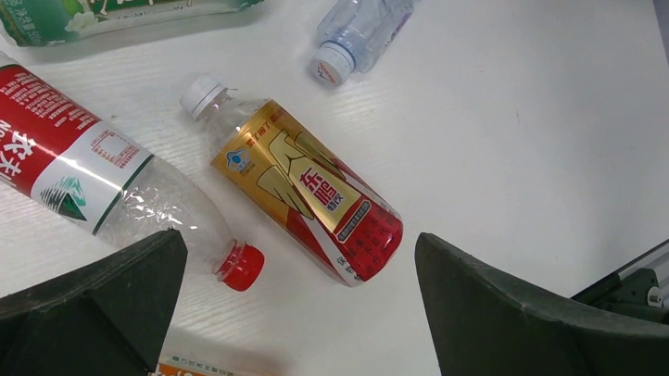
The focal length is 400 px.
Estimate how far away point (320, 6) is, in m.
0.353
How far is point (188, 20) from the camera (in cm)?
30.9
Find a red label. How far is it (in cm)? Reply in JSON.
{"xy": [15, 122], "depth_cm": 21.1}
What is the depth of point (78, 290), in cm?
8.7
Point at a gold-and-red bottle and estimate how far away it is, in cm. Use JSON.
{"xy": [269, 155], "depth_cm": 26.1}
